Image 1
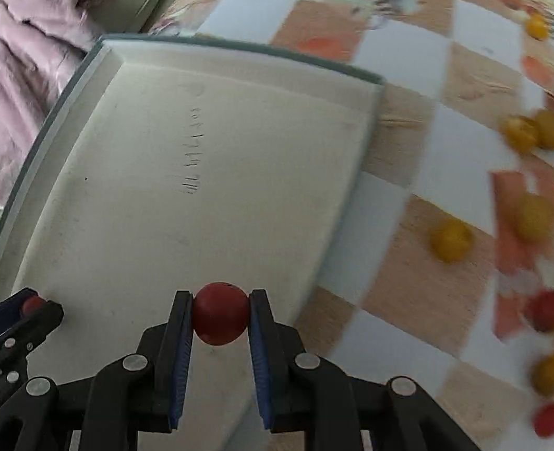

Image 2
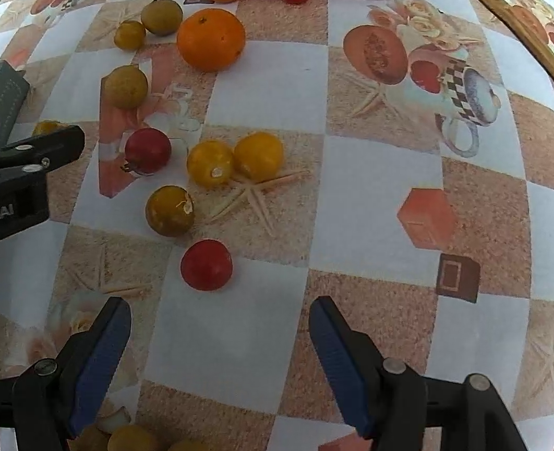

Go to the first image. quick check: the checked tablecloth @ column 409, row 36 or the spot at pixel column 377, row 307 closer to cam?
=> spot at pixel column 377, row 307
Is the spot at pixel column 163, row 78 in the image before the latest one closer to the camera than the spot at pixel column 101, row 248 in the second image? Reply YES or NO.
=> NO
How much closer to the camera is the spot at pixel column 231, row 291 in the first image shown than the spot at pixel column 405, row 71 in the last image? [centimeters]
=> 5.6
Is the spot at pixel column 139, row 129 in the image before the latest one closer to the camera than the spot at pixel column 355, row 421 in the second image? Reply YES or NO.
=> NO
